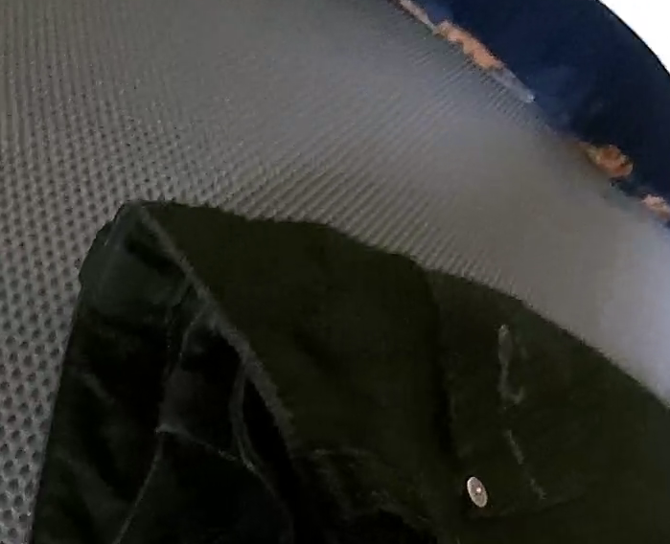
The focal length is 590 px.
Comparing the spot at pixel (439, 148) and the spot at pixel (18, 422), the smaller distance from the camera belongs to the spot at pixel (18, 422).
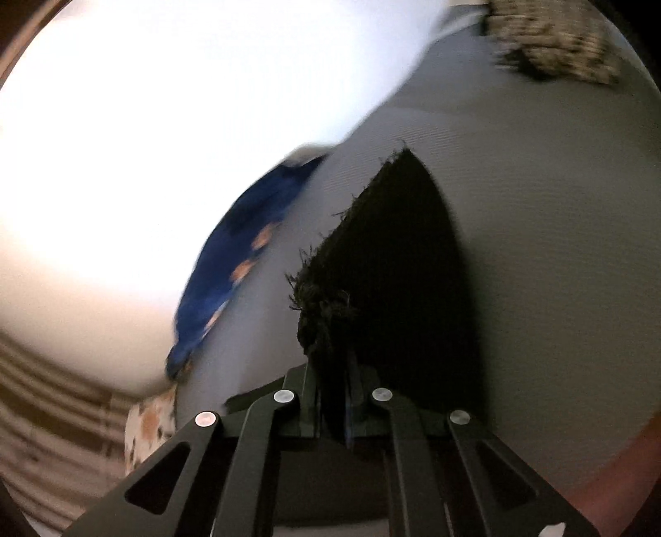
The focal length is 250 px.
Comparing the spot at pixel (135, 128) and the spot at pixel (512, 327), the smaller distance from the camera belongs to the spot at pixel (512, 327).
